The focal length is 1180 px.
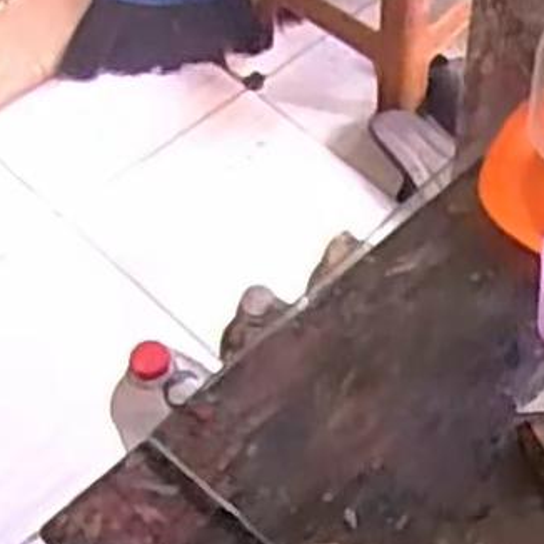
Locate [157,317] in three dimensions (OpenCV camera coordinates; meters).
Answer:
(-0.191, 0.076, 2.023)

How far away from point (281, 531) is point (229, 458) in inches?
3.06

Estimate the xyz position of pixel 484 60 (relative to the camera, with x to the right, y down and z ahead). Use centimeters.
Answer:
(25.4, -25.3, 138.7)

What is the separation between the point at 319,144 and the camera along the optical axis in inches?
86.10

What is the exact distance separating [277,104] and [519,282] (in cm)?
124.2

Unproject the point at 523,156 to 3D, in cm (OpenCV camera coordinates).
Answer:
(23.9, -11.0, 110.4)

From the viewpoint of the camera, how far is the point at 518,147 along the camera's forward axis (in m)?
1.103

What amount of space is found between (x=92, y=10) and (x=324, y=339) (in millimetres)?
1434

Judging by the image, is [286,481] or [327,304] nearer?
[286,481]

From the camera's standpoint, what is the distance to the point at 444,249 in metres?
1.093

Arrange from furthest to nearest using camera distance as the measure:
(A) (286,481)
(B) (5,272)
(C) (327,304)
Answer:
(B) (5,272), (C) (327,304), (A) (286,481)

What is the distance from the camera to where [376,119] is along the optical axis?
2.144 m

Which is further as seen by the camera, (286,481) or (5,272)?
(5,272)

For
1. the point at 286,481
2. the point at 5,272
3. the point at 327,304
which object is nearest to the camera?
the point at 286,481

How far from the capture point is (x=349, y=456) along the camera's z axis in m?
0.976

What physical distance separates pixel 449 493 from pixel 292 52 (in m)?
1.475

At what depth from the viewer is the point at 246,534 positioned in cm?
95.9

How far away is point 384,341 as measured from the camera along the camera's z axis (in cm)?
105.0

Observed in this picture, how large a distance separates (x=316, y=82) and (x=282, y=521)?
142.6cm

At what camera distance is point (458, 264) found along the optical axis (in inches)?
42.66

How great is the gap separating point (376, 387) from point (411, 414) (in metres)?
0.039

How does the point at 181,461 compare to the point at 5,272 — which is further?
the point at 5,272

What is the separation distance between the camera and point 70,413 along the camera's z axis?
189.8cm
